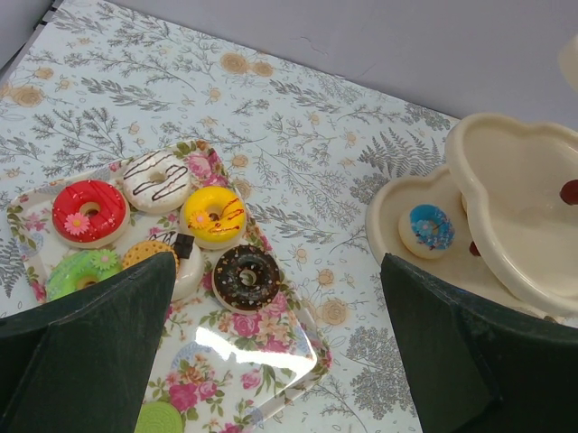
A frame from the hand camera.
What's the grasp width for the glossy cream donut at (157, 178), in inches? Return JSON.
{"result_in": 2.7}
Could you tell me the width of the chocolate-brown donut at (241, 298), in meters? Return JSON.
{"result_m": 0.065}
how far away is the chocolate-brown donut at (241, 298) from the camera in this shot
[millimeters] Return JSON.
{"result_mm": 336}
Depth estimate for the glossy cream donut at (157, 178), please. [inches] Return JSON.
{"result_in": 14.2}
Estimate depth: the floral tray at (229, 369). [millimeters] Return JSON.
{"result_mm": 333}
